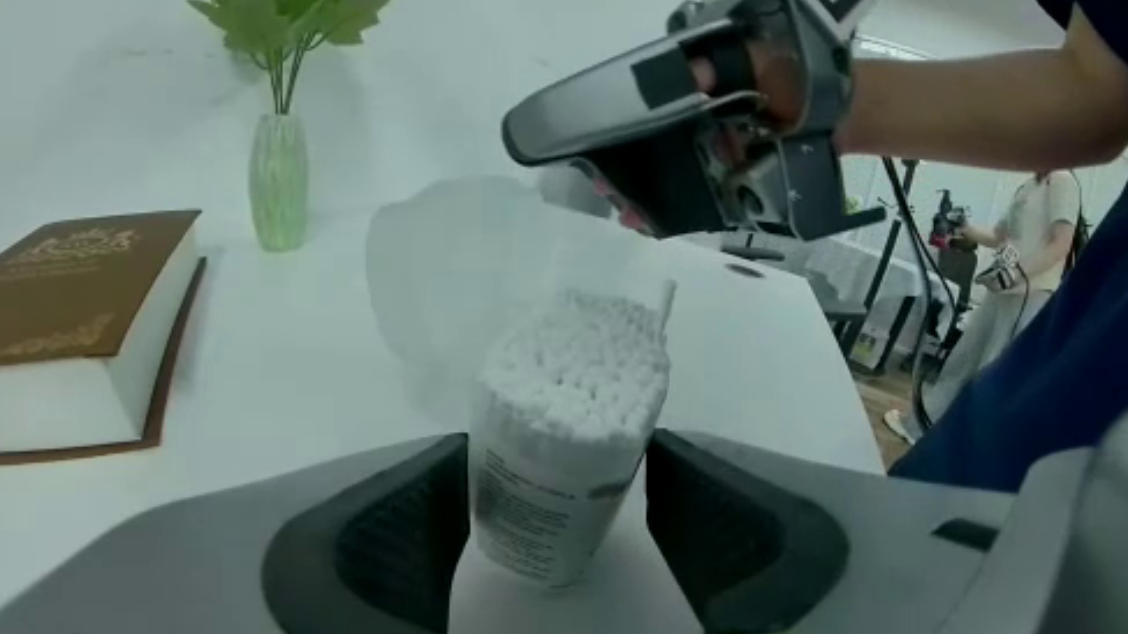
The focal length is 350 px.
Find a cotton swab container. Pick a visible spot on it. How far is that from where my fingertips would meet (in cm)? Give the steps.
Where the fingertips would meet: pixel (585, 427), depth: about 11.0 cm
Cotton swab container: pixel (573, 382), depth: about 7.4 cm
Forward = object depth - fingertip depth = 7.4 - 11.0 = -3.6 cm
Right of the fingertips: about -0.5 cm
Down from the fingertips: about -2.8 cm
Straight-line distance = sqrt(forward^2 + right^2 + down^2) = sqrt((-3.6)^2 + (-0.5)^2 + (-2.8)^2) = 4.6 cm
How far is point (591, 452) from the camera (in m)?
0.06
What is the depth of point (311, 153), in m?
0.38
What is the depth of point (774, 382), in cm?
22.8
